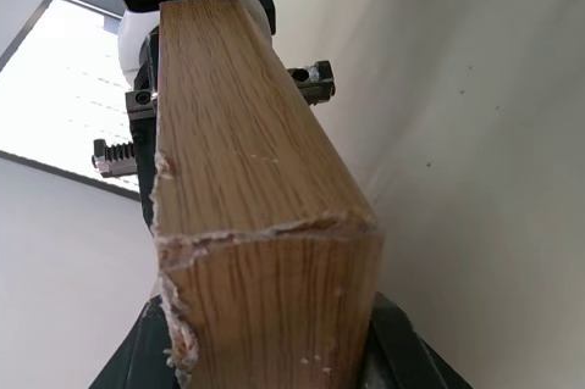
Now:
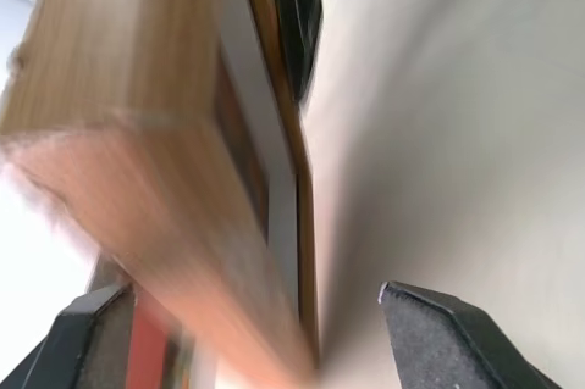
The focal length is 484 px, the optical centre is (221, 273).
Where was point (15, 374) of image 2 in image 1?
on the gripper
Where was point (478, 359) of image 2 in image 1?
on the gripper
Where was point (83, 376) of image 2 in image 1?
on the gripper
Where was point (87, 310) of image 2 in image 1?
on the gripper
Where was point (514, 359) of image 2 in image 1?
on the gripper
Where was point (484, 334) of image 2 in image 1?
on the gripper
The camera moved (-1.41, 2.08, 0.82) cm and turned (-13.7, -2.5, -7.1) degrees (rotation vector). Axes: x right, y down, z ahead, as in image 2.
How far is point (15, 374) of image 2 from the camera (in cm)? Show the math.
Match in image 1: it moves with the camera, so can't triangulate
Depth by eye ≈ 6.9 cm
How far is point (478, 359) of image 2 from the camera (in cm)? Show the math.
Match in image 1: it moves with the camera, so can't triangulate
Depth by eye ≈ 7.0 cm
